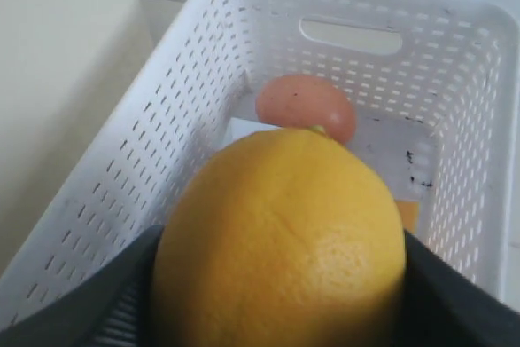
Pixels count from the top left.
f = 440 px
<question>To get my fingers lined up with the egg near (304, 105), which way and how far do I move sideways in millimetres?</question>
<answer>16 mm to the right</answer>
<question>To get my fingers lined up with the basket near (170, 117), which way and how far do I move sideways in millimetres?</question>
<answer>49 mm to the left</answer>
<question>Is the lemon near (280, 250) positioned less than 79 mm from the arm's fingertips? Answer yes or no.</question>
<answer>Yes</answer>
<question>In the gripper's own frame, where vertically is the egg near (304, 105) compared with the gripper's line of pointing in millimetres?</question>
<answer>8 mm up</answer>
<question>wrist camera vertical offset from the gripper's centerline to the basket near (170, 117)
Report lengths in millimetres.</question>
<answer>10 mm up</answer>
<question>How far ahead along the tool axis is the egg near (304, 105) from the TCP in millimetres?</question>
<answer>Roughly 119 mm</answer>
